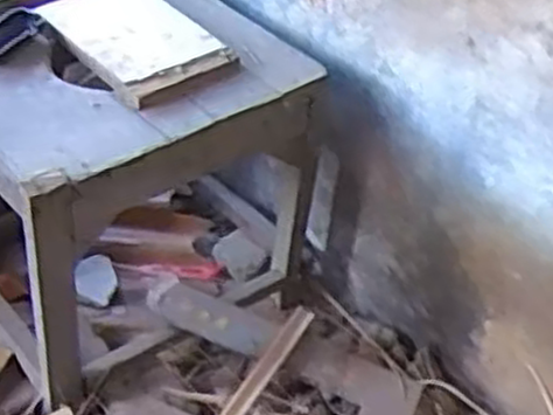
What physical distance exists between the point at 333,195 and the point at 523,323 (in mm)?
317

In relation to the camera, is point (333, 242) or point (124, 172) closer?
point (124, 172)

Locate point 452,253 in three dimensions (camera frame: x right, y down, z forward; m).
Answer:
(0.226, 0.058, 1.191)

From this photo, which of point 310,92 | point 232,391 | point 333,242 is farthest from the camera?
point 333,242

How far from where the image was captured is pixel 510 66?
3.328ft

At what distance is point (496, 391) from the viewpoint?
1.289 meters

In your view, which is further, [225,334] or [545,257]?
[225,334]

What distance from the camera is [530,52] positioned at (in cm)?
98.5

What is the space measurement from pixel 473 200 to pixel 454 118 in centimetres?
10.9

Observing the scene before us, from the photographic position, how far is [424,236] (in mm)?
1226

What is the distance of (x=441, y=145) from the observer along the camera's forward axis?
1.140 meters

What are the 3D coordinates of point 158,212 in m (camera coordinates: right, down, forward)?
(-0.199, 0.008, 1.522)

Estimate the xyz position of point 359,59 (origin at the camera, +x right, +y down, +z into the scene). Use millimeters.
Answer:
(107, -191, 1169)

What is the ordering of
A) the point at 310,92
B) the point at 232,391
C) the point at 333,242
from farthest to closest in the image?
1. the point at 333,242
2. the point at 232,391
3. the point at 310,92

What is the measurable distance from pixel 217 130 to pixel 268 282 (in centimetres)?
40.0

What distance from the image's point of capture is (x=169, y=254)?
153.0 cm

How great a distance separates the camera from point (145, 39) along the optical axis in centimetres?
119.3

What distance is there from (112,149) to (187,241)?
504 millimetres

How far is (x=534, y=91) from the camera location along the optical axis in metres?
1.010

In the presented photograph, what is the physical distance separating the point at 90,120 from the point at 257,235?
1.507ft

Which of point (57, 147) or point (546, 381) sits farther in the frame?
point (546, 381)

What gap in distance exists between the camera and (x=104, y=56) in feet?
3.797

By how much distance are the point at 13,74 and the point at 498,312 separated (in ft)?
2.275
